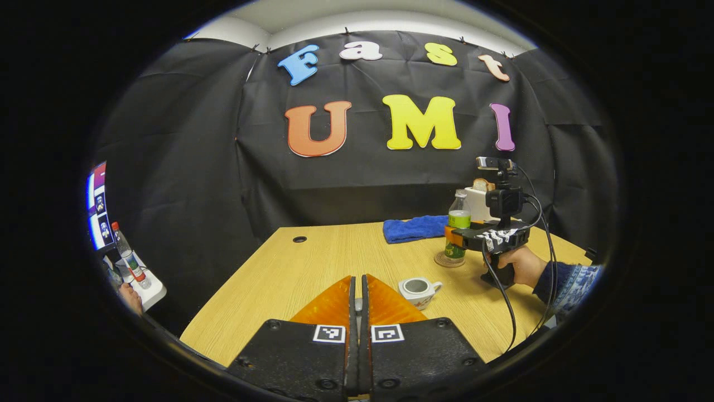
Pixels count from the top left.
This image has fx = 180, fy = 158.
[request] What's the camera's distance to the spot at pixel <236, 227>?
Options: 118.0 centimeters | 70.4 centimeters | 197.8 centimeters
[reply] 70.4 centimeters
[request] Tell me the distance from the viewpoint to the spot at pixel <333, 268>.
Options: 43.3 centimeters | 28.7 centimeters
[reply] 43.3 centimeters
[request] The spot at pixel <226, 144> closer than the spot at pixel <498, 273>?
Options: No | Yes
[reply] No
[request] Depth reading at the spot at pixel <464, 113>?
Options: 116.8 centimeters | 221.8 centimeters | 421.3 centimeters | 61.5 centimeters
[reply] 61.5 centimeters
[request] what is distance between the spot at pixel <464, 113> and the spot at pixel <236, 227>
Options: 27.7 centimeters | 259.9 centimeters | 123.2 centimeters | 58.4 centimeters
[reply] 123.2 centimeters
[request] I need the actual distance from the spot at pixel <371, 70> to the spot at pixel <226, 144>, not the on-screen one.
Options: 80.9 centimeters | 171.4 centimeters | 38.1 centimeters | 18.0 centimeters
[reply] 80.9 centimeters
